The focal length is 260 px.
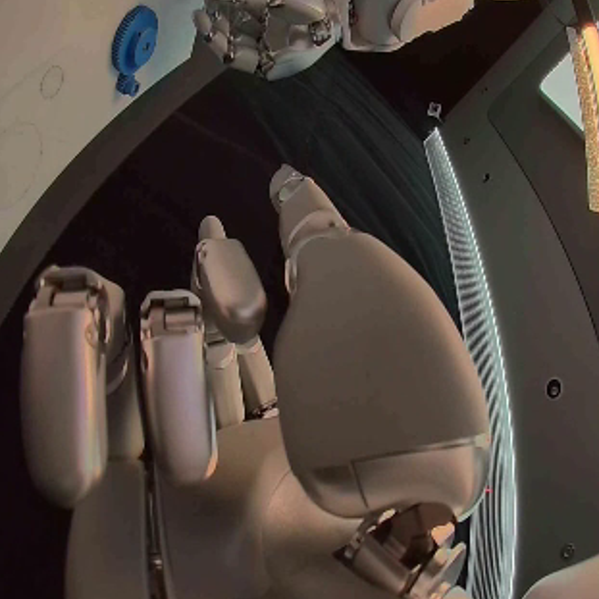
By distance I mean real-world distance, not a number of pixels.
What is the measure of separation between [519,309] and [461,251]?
28.97 inches

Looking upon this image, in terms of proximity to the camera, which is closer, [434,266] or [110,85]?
[110,85]

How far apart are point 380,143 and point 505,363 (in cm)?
152.9

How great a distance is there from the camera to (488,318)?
5.163 ft

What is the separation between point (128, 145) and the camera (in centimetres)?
31.1

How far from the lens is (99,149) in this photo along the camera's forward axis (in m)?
0.241

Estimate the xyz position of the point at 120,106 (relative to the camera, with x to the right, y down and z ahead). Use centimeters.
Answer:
(-21.4, -18.0, 22.9)

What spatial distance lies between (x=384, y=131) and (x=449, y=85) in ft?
5.085

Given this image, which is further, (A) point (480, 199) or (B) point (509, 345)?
(A) point (480, 199)

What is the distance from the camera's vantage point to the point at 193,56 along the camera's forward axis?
34.7cm

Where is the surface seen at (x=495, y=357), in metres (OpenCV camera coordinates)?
(1.285, 0.333, 1.430)

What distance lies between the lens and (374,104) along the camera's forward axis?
2146 mm

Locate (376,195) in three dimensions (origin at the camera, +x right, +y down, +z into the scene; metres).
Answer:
(0.450, -0.474, 1.418)

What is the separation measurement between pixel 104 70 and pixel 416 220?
6.366 feet

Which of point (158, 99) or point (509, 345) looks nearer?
point (158, 99)

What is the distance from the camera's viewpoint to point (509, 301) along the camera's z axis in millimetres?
1455

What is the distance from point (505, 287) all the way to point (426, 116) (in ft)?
7.157

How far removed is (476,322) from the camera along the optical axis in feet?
5.366

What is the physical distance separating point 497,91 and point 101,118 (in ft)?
11.280

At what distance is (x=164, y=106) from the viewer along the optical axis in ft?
1.185

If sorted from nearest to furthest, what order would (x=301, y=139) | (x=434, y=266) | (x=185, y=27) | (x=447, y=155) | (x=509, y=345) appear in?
1. (x=185, y=27)
2. (x=301, y=139)
3. (x=509, y=345)
4. (x=434, y=266)
5. (x=447, y=155)

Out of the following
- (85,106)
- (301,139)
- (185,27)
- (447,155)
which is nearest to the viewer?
(85,106)

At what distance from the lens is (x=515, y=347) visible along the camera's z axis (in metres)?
1.316
